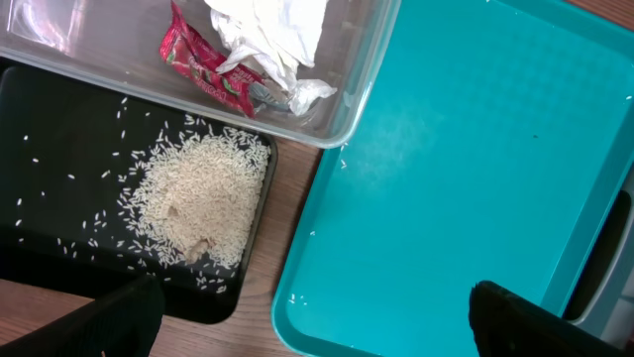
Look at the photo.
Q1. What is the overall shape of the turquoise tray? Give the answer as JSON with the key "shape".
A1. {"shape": "rectangular"}

Q2. sideways offset the black tray at pixel <59, 149> vs gripper
No need to be exact. Use a full sentence.
A2. The TCP must translate sideways to align with the black tray at pixel <59, 149>, by 24 cm to the left.

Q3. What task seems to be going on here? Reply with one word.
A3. Sorting

Q4. Depth of the black tray at pixel <59, 149> from the viewer? No need to be exact. Use a full sentence.
A4. The black tray at pixel <59, 149> appears at a camera distance of 30 cm.

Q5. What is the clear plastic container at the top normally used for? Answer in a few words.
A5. Storing or holding things

